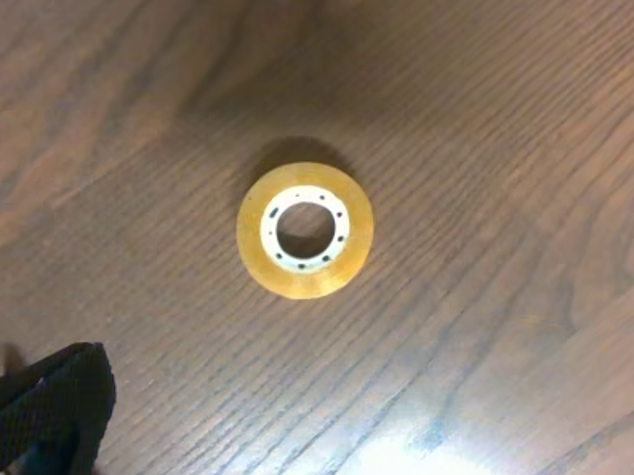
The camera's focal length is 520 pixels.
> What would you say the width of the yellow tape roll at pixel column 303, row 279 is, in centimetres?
The yellow tape roll at pixel column 303, row 279: about 5.4 cm.
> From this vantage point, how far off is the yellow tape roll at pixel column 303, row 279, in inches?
The camera is 8.2 in from the yellow tape roll at pixel column 303, row 279.
